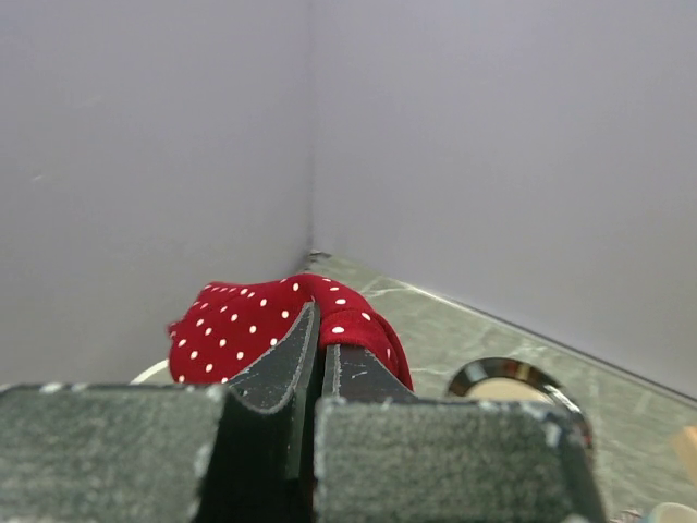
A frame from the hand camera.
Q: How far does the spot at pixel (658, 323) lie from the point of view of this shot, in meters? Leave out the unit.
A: 0.67
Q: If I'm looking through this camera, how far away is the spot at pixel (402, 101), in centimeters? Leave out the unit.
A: 62
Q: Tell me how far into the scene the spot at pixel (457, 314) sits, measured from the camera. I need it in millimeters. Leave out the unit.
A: 815
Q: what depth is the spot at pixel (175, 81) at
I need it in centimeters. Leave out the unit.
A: 43
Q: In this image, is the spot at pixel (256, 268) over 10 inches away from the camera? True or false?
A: True
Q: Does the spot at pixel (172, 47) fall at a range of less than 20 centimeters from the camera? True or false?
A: False
